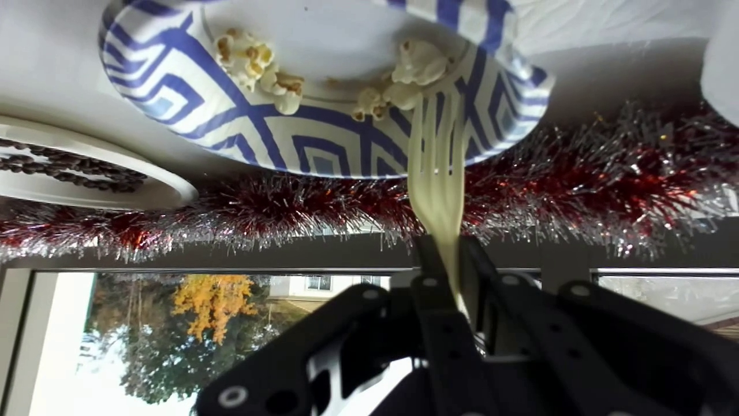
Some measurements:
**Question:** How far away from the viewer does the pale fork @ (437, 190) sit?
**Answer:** 17.0 centimeters

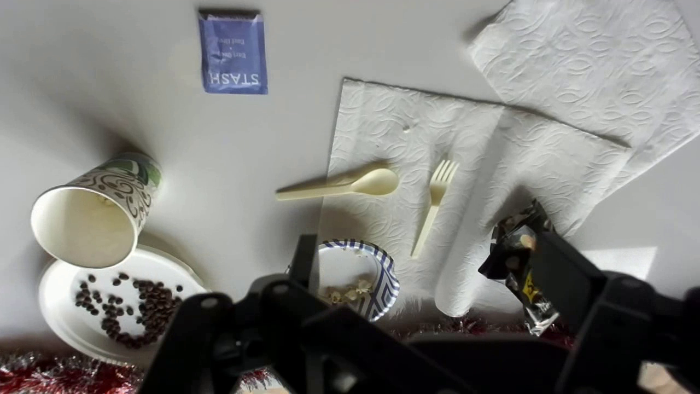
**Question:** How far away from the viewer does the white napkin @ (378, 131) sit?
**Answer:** 44.6 centimeters

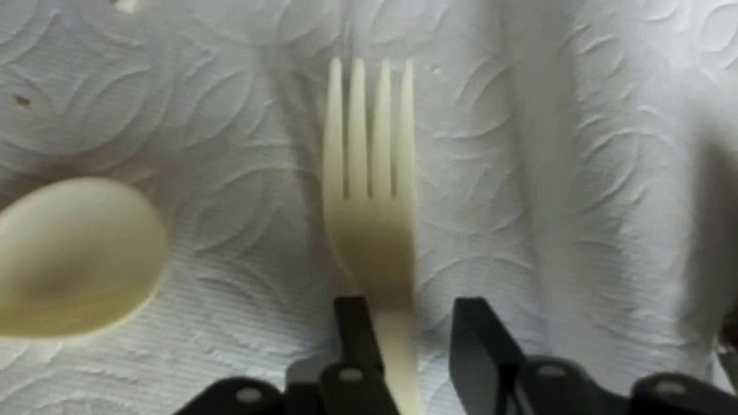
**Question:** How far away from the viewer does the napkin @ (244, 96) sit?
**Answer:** 17.9 centimeters

